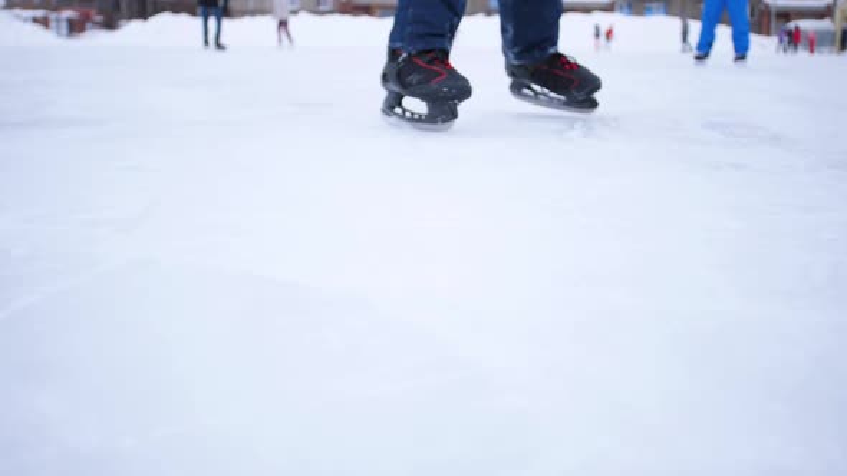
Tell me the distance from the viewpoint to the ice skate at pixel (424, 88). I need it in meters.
Around 2.421 m.
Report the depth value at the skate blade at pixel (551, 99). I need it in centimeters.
That's 277.7 cm.
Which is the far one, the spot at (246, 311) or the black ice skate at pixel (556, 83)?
The black ice skate at pixel (556, 83) is farther.
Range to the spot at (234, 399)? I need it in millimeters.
It's 1253 mm away.
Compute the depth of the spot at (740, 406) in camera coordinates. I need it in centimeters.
Approximately 124.6 cm.
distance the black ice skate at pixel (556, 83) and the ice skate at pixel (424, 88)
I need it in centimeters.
roughly 51.2 cm
